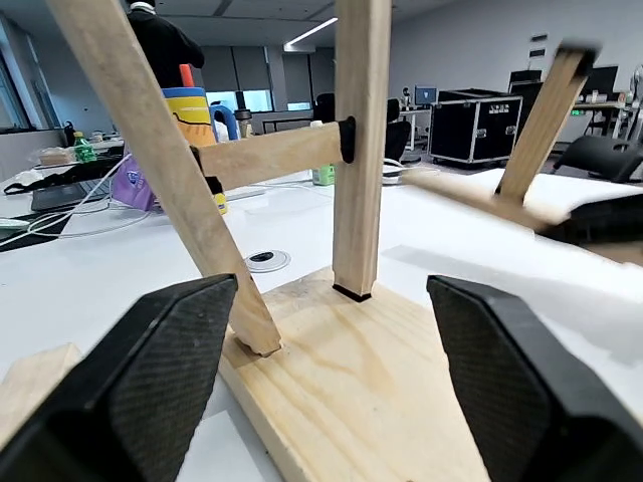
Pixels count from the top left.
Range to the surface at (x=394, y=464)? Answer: About 128 millimetres from the camera.
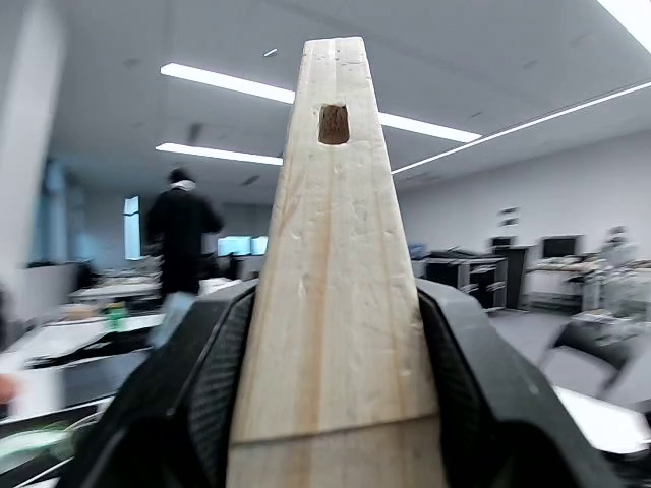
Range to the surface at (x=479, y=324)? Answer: About 64 millimetres from the camera.
